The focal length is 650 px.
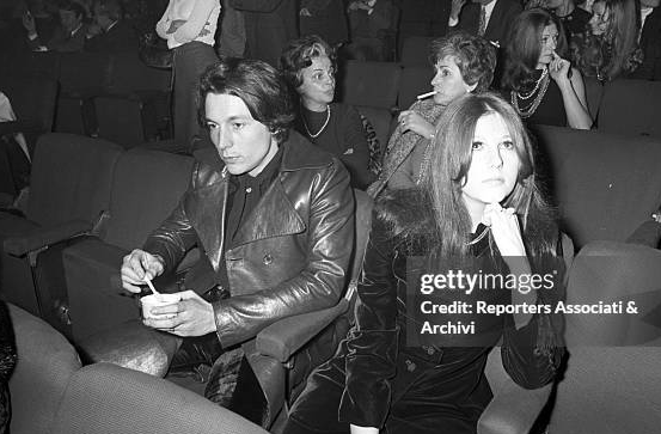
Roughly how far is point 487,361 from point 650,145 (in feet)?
3.96

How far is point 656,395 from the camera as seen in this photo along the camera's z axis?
4.12ft

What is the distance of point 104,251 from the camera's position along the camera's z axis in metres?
2.14

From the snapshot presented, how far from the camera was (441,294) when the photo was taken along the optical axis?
4.34 feet

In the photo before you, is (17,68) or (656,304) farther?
(17,68)

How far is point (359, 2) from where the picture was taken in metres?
5.95

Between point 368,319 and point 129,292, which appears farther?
point 129,292

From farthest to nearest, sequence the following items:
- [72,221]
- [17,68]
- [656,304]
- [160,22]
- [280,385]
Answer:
[17,68] > [160,22] > [72,221] > [280,385] > [656,304]

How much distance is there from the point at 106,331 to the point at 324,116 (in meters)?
1.39

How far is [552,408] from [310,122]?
1675 mm

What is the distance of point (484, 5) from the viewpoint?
4400 millimetres

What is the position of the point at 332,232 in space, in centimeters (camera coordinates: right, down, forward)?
(1, 4, 164)

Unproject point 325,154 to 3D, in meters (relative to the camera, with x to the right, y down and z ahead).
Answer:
(-0.01, -0.17, 1.73)

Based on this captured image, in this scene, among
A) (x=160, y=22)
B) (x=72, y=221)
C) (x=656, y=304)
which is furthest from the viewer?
(x=160, y=22)

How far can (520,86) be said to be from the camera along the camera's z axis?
2.84 meters

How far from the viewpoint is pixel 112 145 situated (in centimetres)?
247

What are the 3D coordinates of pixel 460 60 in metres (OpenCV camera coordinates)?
(0.48, -0.58, 2.38)

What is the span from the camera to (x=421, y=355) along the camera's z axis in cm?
133

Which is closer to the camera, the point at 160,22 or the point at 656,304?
the point at 656,304

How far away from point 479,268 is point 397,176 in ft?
3.68

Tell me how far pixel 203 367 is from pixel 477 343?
74 centimetres

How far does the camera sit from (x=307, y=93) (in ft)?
8.79

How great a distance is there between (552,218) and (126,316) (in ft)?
4.74
